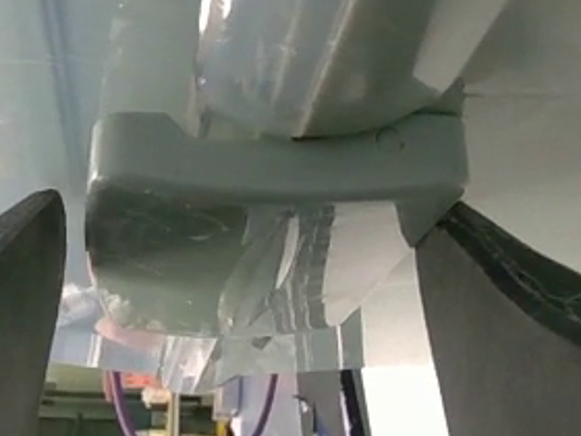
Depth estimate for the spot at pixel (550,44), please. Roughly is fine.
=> 11 centimeters
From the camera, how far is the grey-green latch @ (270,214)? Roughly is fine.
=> 12 centimeters
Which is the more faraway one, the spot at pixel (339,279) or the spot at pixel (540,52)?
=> the spot at pixel (339,279)
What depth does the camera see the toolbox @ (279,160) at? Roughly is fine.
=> 12 centimeters
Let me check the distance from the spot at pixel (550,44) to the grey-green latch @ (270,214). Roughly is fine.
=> 5 centimeters
